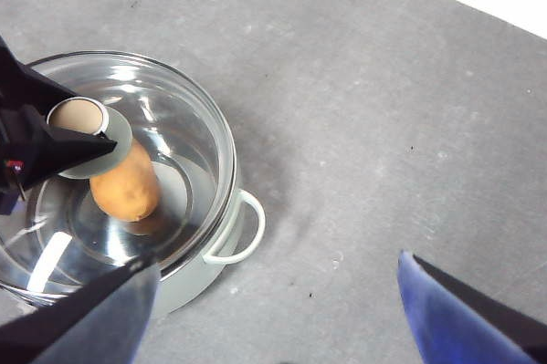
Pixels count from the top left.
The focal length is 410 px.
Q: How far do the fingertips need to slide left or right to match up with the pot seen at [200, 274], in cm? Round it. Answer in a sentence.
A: The left-right offset of the pot seen at [200, 274] with respect to the end effector is 7 centimeters left.
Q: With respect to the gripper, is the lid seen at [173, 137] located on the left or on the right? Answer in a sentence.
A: Relative to my fingers, the lid seen at [173, 137] is on my left.
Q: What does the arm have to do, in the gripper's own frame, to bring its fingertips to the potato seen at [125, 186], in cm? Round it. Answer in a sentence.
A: Using the gripper's own axes, the move from the fingertips to the potato seen at [125, 186] is 15 centimeters left, 7 centimeters down and 25 centimeters forward.
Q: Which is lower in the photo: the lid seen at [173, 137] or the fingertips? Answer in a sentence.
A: In the photo, the fingertips appear lower than the lid seen at [173, 137].
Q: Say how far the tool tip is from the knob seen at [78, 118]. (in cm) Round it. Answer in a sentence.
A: The Euclidean distance from the gripper fingertips to the knob seen at [78, 118] is 25 centimeters.
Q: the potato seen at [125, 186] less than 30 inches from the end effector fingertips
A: Yep.
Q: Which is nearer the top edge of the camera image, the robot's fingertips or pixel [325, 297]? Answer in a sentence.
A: The robot's fingertips are nearer the top of the camera image than pixel [325, 297].
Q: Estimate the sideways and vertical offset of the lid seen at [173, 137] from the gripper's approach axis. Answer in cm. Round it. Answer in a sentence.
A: The alignment correction needed for the lid seen at [173, 137] in the gripper frame is 12 centimeters left and 5 centimeters down.
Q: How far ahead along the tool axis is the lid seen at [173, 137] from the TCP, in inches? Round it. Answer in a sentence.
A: Ignoring sideways offset, the lid seen at [173, 137] is ahead of the fingertips along the tool axis by 13 inches.
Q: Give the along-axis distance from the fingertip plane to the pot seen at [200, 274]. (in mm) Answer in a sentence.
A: Depth-wise, along the approach, the pot seen at [200, 274] lies in front of the fingers by 208 millimeters.
